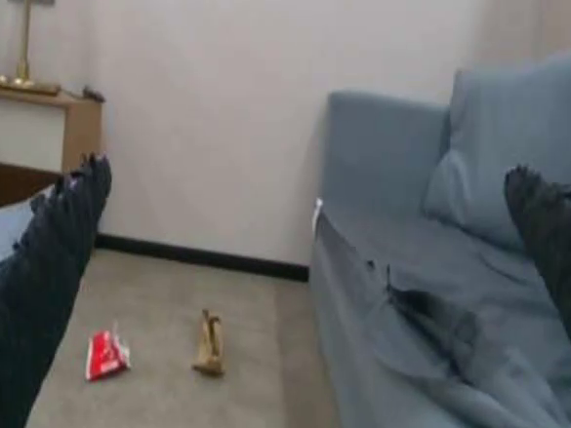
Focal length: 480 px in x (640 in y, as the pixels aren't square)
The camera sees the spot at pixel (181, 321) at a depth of 144.0 cm.
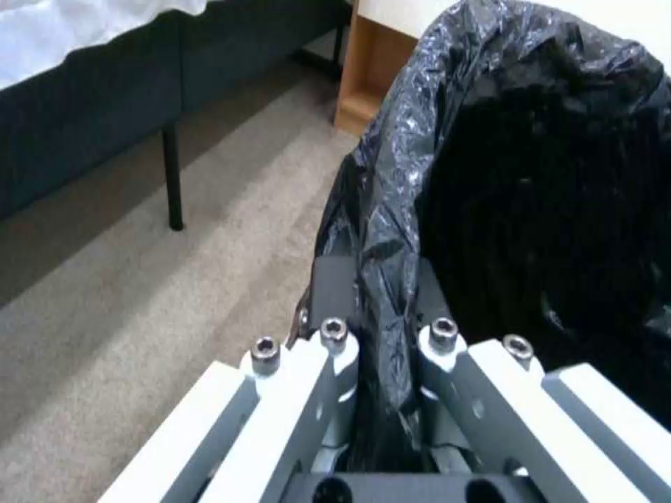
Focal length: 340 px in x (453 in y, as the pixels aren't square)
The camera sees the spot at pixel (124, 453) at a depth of 43.4 cm.
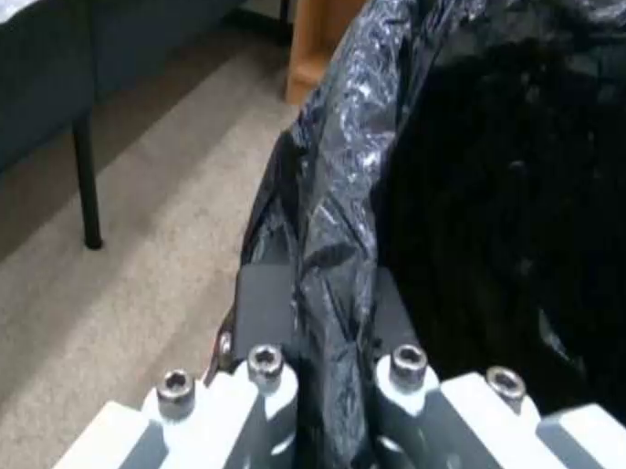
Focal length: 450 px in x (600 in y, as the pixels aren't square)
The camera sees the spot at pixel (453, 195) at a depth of 20.3 cm.
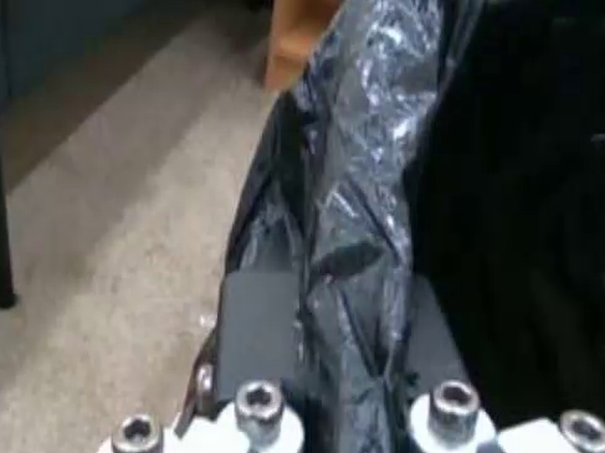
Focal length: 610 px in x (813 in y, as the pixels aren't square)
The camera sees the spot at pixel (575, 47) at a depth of 17.7 cm.
